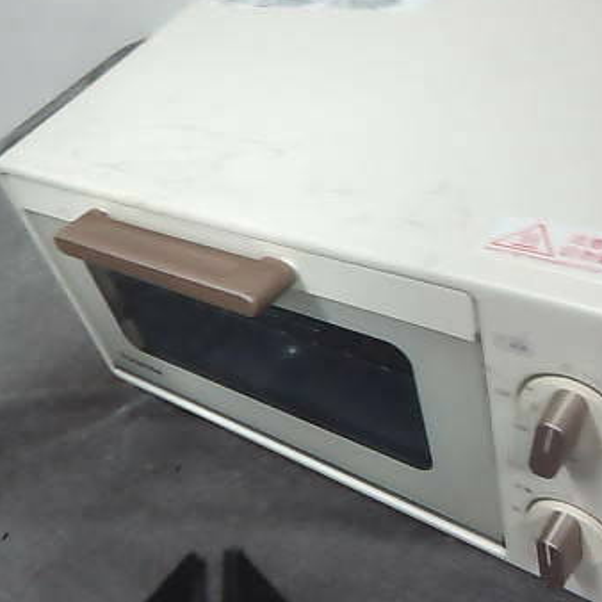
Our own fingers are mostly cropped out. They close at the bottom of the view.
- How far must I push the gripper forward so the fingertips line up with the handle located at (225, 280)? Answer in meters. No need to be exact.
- 0.23 meters
